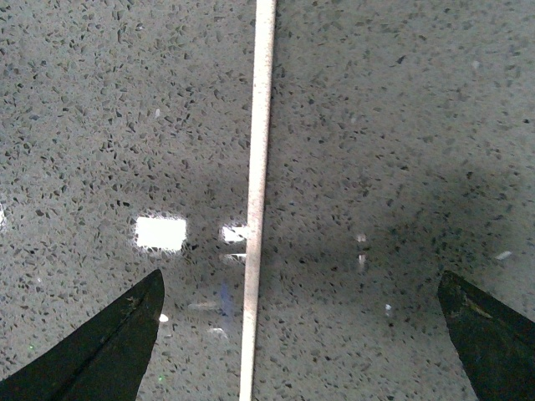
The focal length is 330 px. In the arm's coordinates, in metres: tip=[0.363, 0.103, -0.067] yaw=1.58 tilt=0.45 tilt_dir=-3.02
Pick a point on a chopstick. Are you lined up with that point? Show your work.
Chopstick: pixel (257, 192)
Going straight down, the gripper lands at: (291, 252)
Error right in the image ≈ -0.014 m
Error up in the image ≈ 0.025 m
Image right, in the arm's axes = (cos(yaw), sin(yaw)) = (cos(1.58), sin(1.58)) = (-0.009, 1.000)
Image up, in the arm's axes = (-sin(yaw), cos(yaw)) = (-1.000, -0.009)
Move = error right * image right + error up * image up = -0.014 * (-0.009, 1.000) + 0.025 * (-1.000, -0.009) = (-0.025, -0.014) m
Goal = tip + move = (0.363, 0.103) + (-0.025, -0.014) = (0.338, 0.089) m
Distance to move = sqrt((-0.025)^2 + (-0.014)^2) = 0.029 m
Lined up (within 0.02 m)? 0.029 >= 0.02, so no
